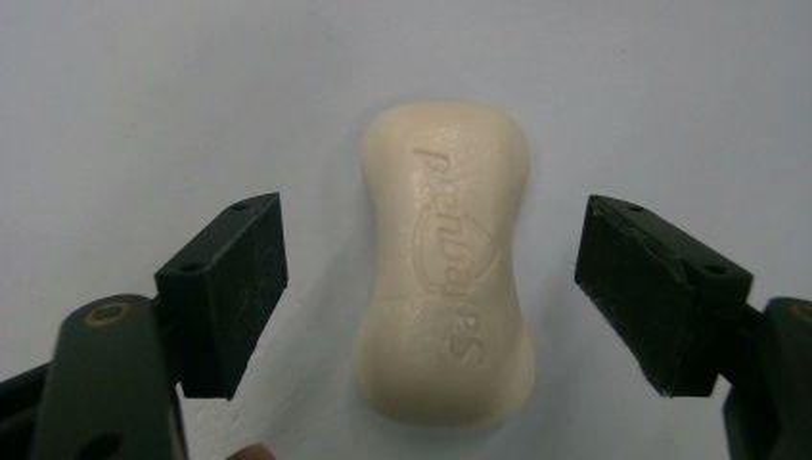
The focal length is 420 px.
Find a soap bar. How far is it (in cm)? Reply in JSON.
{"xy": [443, 347], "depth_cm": 10.4}
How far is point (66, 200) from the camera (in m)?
0.14
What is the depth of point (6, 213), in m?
0.14
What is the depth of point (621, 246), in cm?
8.9
